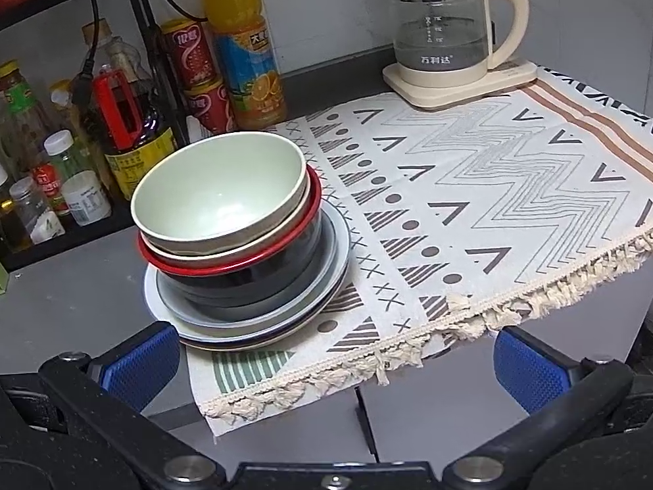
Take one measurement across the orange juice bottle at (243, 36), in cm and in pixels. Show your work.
Actual size ≈ 7.5 cm
Endpoints: (215, 44), (268, 31)
Size in the image = sqrt((268 - 215)^2 + (44 - 31)^2) = 55 px
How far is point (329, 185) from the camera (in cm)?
57.6
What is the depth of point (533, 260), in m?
0.43
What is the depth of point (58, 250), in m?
0.58
